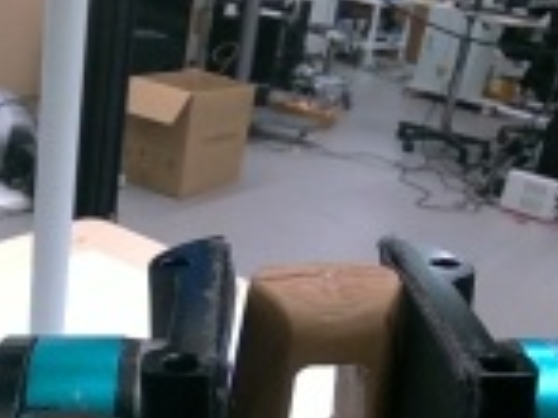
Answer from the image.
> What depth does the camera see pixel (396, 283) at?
9.7cm
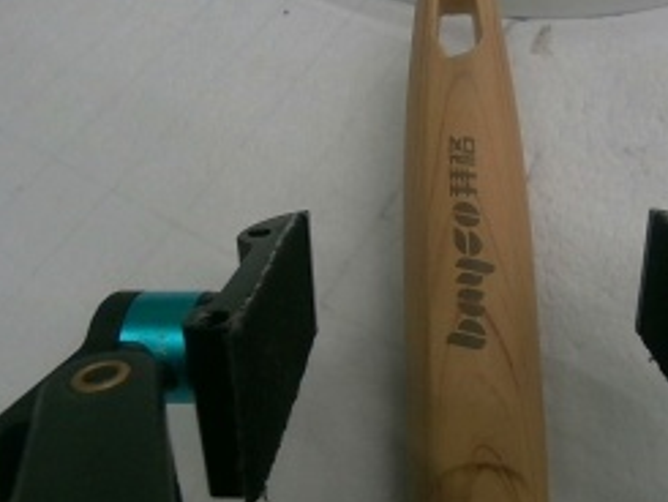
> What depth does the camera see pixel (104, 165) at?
14.9cm
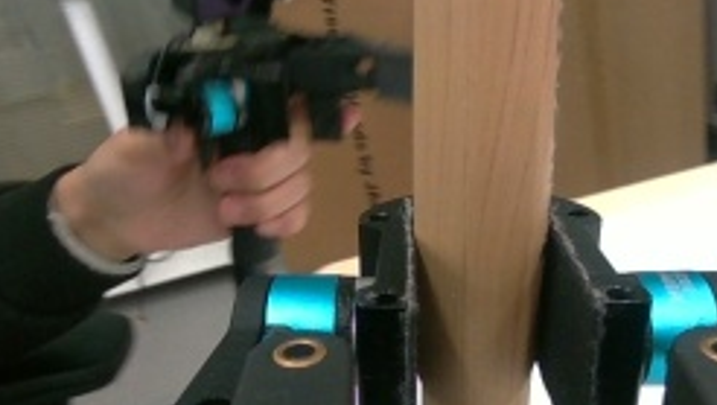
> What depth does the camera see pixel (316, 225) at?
201.7cm
